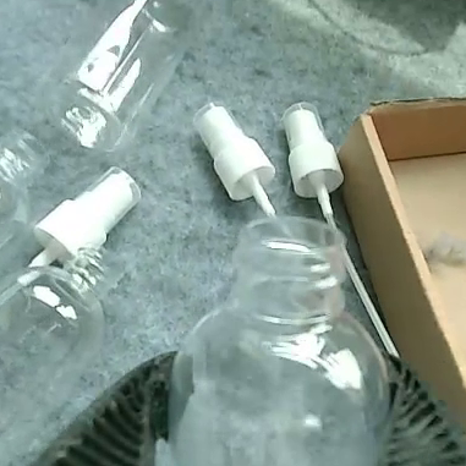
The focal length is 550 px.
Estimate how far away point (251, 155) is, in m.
0.233
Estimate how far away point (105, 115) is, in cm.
24.8
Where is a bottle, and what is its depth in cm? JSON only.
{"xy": [278, 410], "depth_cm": 10.4}
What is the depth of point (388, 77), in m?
0.298
